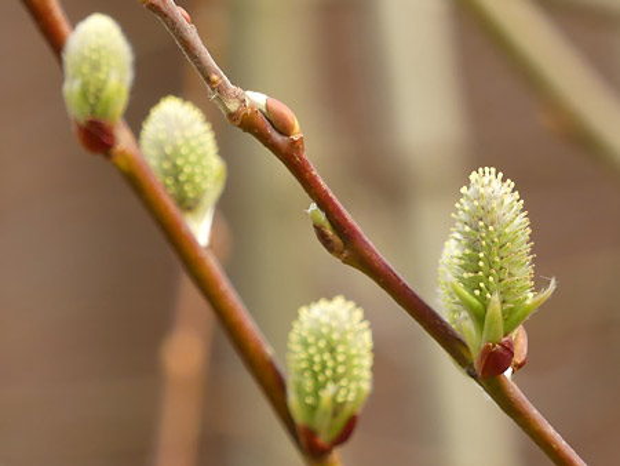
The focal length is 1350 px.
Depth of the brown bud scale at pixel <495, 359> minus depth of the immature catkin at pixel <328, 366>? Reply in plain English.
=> My estimate is -2.7 centimeters.
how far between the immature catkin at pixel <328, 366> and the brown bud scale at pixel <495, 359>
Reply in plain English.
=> Somewhere around 3.3 centimeters.
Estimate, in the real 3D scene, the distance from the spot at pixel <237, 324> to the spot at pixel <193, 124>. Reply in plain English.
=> Roughly 3.2 centimeters.
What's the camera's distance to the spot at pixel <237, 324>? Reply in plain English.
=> Somewhere near 18.5 centimeters.
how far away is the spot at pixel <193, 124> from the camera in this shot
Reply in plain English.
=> Roughly 19.7 centimeters.
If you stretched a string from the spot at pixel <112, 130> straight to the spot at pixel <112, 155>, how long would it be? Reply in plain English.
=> 0.4 centimeters
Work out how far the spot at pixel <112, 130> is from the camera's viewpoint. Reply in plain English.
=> It's about 19.0 centimeters away.
